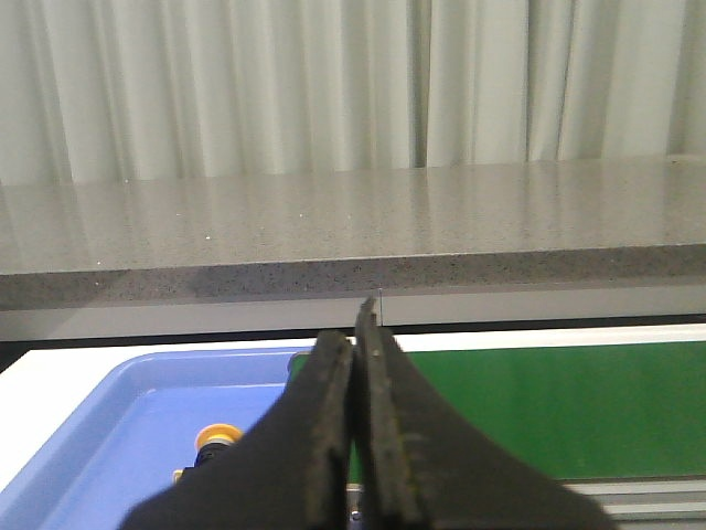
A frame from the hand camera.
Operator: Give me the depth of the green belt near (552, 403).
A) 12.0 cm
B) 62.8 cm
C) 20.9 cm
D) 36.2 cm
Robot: D)
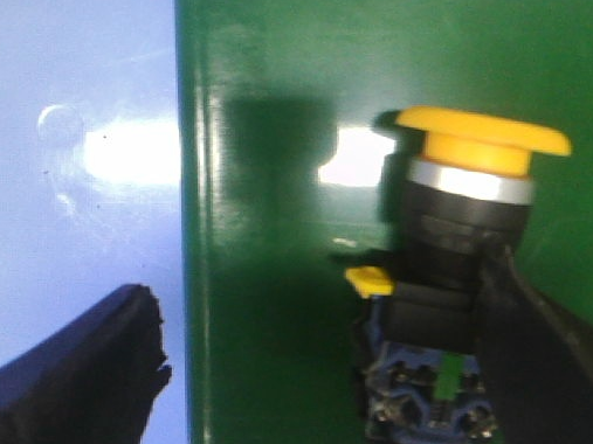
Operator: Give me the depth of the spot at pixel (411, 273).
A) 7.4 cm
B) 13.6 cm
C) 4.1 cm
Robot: B)
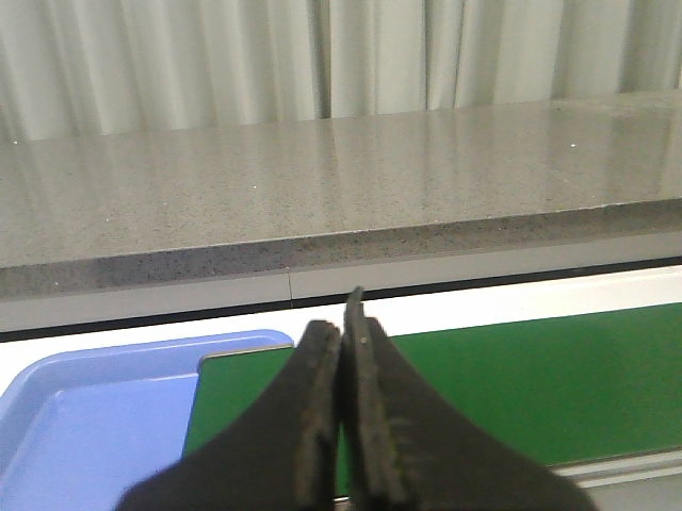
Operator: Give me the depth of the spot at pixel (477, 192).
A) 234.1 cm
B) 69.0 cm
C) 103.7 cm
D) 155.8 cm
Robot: B)
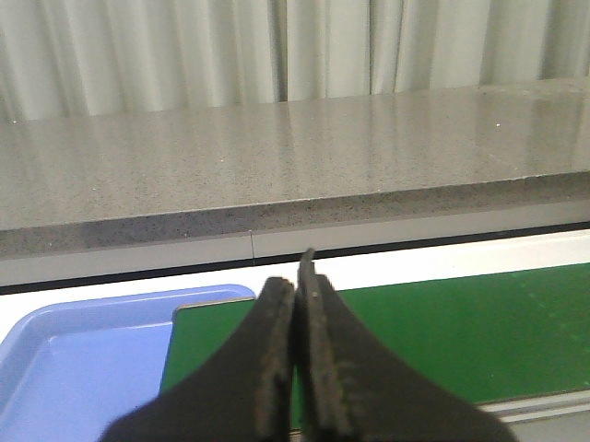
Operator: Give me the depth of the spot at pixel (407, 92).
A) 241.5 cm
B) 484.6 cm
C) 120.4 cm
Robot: C)
